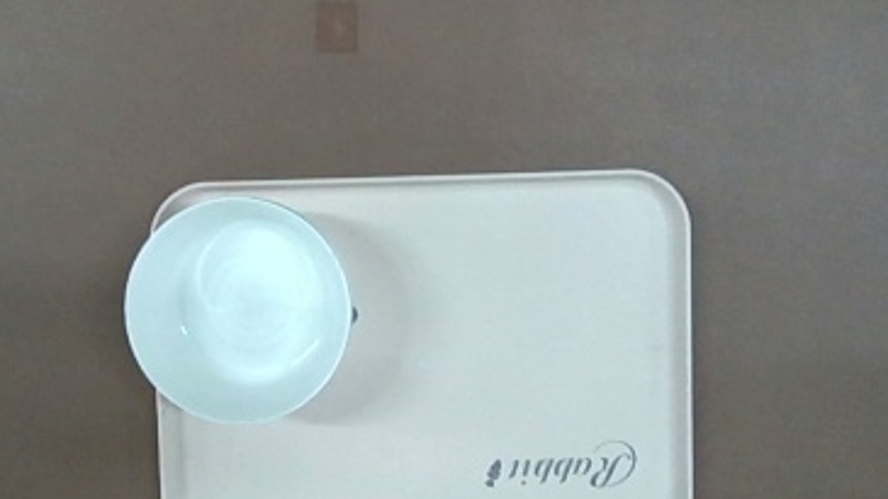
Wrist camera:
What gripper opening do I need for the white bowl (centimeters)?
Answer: 11.8 centimeters
